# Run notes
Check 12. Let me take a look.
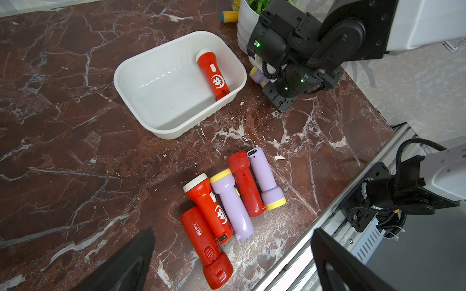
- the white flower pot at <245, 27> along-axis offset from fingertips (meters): 0.417
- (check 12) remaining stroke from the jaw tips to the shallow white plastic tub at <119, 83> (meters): 0.249
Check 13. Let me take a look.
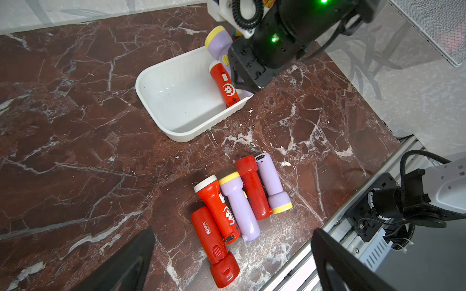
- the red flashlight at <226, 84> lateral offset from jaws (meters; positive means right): -0.013
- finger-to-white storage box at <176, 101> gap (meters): 0.361
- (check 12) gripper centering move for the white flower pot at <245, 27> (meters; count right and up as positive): 0.036, 0.148
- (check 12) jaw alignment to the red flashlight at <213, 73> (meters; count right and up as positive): -0.041, 0.056
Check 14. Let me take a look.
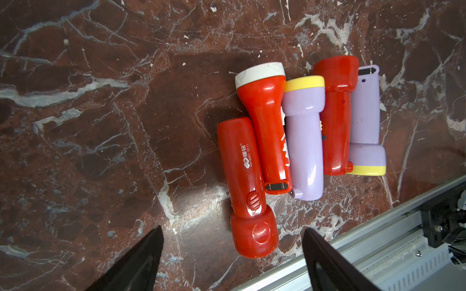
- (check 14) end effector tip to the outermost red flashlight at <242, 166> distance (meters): 0.061
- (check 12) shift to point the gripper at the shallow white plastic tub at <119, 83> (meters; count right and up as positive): -0.204, 0.048
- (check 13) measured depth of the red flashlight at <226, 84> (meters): 0.404
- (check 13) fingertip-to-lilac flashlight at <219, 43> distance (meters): 0.293
